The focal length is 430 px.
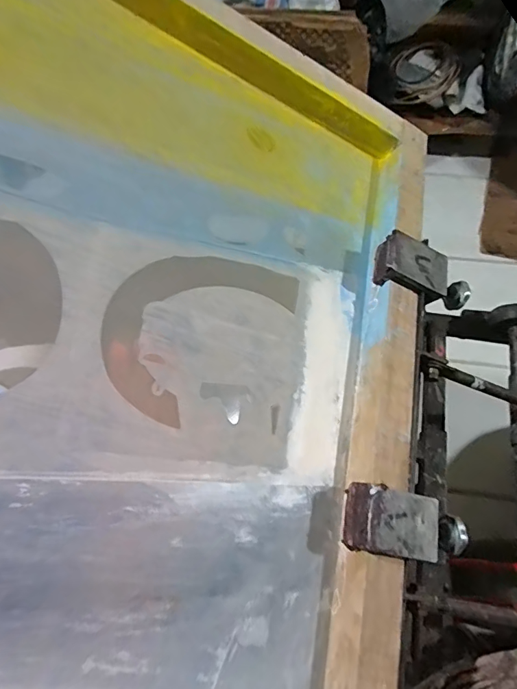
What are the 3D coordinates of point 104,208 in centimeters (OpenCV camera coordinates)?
(-13.6, -12.1, 37.8)

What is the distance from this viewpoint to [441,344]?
2.011 ft

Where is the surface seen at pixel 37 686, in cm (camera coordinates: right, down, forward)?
(-13.8, 21.4, 26.7)

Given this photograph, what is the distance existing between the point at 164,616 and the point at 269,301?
0.910 feet

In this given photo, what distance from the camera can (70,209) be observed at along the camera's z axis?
36.4 centimetres

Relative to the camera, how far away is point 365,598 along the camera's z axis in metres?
0.337

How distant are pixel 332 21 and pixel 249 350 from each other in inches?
47.28

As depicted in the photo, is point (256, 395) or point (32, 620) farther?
point (256, 395)

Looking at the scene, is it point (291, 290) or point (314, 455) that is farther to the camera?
point (291, 290)

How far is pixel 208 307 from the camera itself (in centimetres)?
39.2

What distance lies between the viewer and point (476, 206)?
1.618 metres

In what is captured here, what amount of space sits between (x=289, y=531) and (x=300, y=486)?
39mm

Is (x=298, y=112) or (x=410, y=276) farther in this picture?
(x=298, y=112)

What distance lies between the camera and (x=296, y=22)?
117.7 cm

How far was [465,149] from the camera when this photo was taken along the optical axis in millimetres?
1745

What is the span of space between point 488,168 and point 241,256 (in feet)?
5.542

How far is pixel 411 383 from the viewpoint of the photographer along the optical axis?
42.2 cm

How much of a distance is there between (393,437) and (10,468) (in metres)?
0.311

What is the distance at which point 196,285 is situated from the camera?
1.287ft

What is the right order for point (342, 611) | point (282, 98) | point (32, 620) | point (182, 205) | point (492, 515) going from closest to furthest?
1. point (32, 620)
2. point (342, 611)
3. point (182, 205)
4. point (282, 98)
5. point (492, 515)

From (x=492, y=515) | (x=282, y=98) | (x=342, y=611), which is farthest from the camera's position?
(x=492, y=515)

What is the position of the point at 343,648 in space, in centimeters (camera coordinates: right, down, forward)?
(6.7, 24.1, 33.7)

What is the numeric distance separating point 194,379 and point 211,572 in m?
0.153
